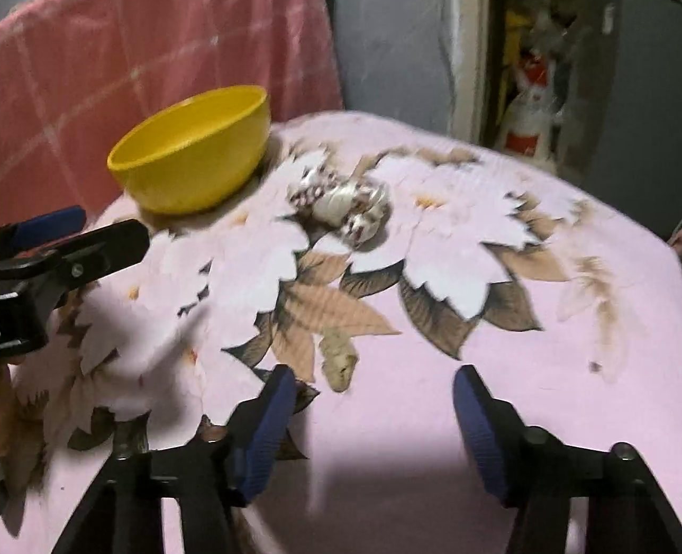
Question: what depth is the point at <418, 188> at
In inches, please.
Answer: 6.6 in

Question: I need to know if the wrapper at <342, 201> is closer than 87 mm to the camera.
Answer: No

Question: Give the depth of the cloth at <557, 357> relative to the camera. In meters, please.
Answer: 0.103 m

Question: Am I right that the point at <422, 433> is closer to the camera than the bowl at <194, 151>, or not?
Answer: Yes

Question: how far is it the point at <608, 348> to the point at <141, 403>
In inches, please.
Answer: 8.2 in

